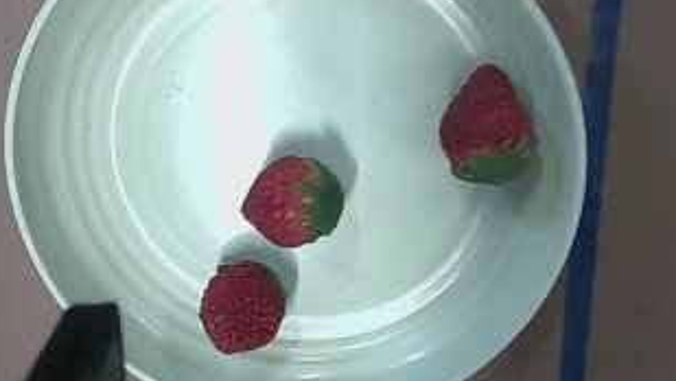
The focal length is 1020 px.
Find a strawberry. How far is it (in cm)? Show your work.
Location: (484, 130)
Endpoints: (462, 85), (509, 179)
Apparent size = √((509 − 462)² + (179 − 85)²) = 105 px
Actual size ≈ 3.4 cm
Distance from the camera = focal length × actual size / apparent size = 1020 × 3.4 / 105 = 33.0 cm
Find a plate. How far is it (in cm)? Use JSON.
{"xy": [261, 20], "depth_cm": 34.7}
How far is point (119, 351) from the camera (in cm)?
14.3
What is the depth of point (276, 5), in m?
0.346
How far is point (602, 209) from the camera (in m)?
0.367
